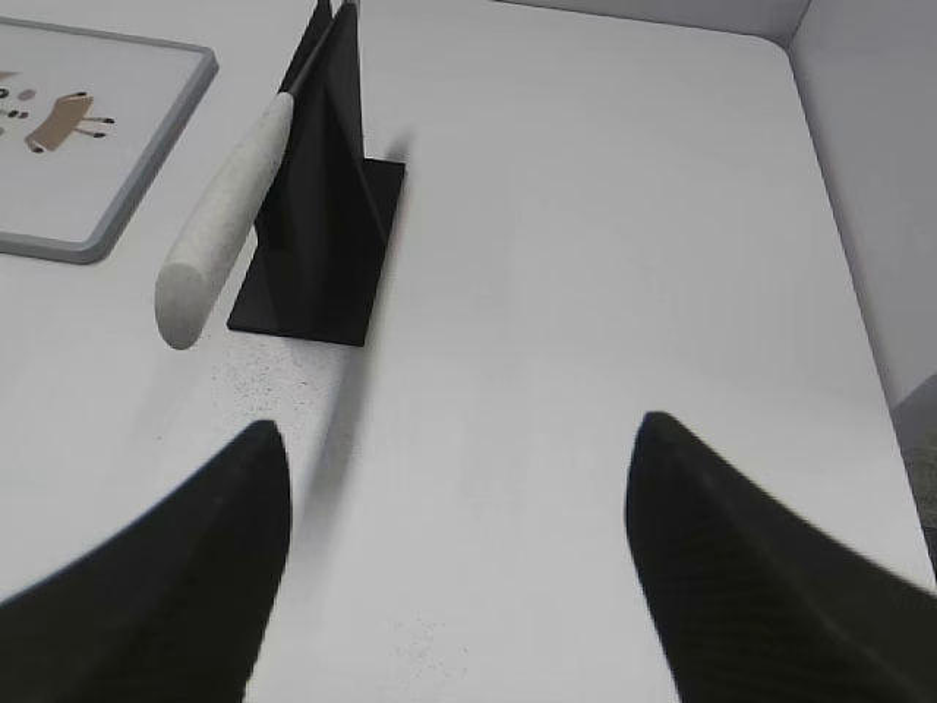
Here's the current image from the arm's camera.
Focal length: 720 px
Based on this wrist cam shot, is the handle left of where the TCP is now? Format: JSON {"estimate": true}
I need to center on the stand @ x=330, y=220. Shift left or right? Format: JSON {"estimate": "left"}
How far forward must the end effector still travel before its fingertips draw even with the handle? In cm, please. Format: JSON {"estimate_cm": 15.8}
